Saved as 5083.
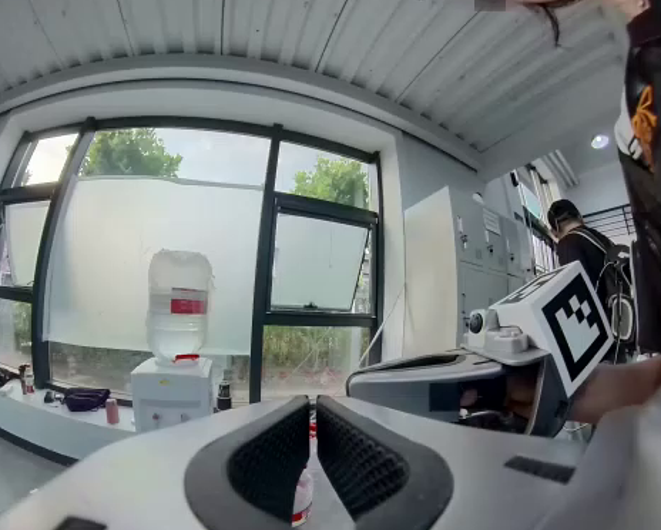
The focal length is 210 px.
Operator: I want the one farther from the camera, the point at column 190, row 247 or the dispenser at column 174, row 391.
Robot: Between the point at column 190, row 247 and the dispenser at column 174, row 391, the object deeper in the scene is the point at column 190, row 247.
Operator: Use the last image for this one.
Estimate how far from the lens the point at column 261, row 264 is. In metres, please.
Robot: The point at column 261, row 264 has a depth from the camera of 1.40 m.
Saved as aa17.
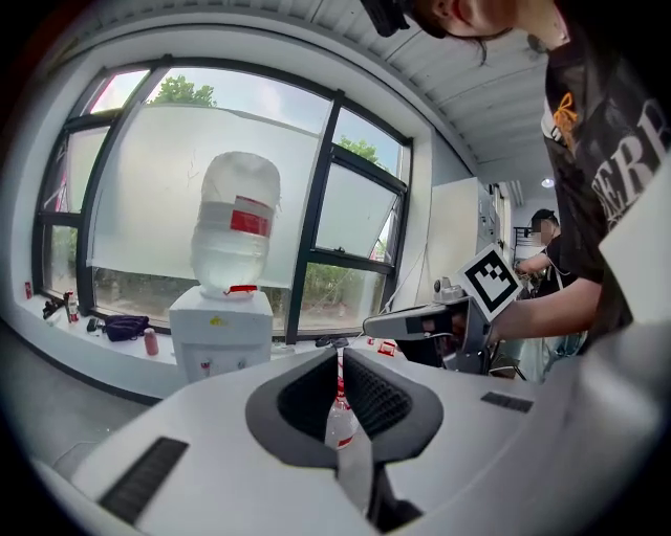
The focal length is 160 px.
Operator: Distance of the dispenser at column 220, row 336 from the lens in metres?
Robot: The picture puts the dispenser at column 220, row 336 at a depth of 0.37 m.
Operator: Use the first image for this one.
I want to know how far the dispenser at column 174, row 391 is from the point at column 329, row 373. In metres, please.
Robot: From the dispenser at column 174, row 391 to the point at column 329, row 373 it is 1.18 m.
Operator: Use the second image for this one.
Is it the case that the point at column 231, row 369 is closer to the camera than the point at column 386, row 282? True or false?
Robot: True.
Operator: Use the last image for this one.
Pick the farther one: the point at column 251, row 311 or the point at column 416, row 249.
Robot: From the camera's viewpoint, the farther of the point at column 251, row 311 and the point at column 416, row 249 is the point at column 416, row 249.
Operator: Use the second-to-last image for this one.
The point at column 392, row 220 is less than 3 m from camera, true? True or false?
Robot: True.
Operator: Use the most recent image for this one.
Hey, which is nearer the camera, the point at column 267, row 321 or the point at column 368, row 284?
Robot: Depth-wise, of the point at column 267, row 321 and the point at column 368, row 284, the nearer is the point at column 267, row 321.
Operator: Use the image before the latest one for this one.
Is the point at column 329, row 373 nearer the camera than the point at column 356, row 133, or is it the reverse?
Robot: Between the point at column 329, row 373 and the point at column 356, row 133, the one more in the foreground is the point at column 329, row 373.
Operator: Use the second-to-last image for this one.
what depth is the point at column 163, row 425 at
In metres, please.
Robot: The picture puts the point at column 163, row 425 at a depth of 0.54 m.
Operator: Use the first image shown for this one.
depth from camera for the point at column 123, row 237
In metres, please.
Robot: Seen from the camera, the point at column 123, row 237 lies at a depth of 1.13 m.
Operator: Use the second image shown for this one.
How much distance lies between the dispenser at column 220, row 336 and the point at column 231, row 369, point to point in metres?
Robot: From the dispenser at column 220, row 336 to the point at column 231, row 369 it is 0.13 m.
